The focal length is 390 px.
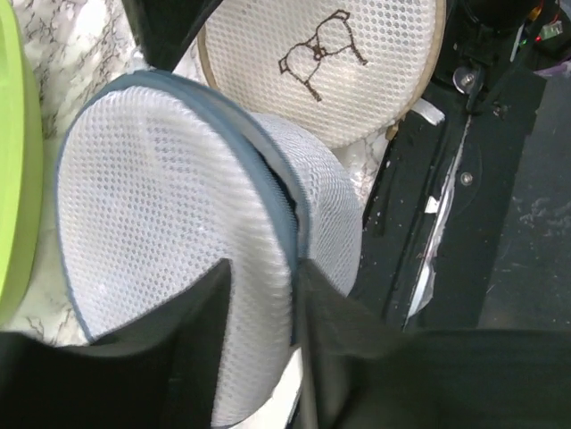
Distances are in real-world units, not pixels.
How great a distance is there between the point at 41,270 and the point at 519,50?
482 millimetres

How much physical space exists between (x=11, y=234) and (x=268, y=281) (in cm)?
17.8

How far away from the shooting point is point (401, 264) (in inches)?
13.23

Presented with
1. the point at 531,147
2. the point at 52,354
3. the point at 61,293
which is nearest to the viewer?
the point at 52,354

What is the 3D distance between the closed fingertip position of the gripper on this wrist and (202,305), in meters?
0.055

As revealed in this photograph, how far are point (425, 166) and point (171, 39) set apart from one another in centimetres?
27.0

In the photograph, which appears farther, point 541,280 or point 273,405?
point 541,280

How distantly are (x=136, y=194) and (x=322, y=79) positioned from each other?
0.490ft

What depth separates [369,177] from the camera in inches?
13.66

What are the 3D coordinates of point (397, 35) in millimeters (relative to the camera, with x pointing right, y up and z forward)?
(71, 114, 247)

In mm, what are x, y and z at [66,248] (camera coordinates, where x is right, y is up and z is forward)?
(-115, -18, 201)

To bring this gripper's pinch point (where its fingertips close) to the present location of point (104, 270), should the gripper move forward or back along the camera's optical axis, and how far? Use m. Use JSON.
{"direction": "forward", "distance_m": 0.043}

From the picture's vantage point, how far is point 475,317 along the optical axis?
0.333 m

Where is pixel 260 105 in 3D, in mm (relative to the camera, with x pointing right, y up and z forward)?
(-17, 77, 273)

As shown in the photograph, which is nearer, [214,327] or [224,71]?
[214,327]

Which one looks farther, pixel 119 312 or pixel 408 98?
pixel 408 98

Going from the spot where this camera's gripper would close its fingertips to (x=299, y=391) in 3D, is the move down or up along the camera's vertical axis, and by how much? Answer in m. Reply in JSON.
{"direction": "down", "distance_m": 0.120}

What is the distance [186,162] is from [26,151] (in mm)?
156

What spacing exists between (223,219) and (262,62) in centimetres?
15.1

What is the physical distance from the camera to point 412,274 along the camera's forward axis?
335 mm

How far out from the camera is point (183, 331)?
0.080m

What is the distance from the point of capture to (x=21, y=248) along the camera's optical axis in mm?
246

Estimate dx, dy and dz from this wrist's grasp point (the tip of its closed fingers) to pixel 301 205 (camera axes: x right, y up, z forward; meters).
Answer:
(0.015, 0.024, 0.003)

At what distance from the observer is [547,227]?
35.9cm

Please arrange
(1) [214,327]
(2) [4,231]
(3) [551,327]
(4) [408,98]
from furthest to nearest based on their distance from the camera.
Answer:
(3) [551,327] → (4) [408,98] → (2) [4,231] → (1) [214,327]

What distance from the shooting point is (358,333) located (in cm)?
7.6

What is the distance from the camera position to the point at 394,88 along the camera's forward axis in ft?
0.857
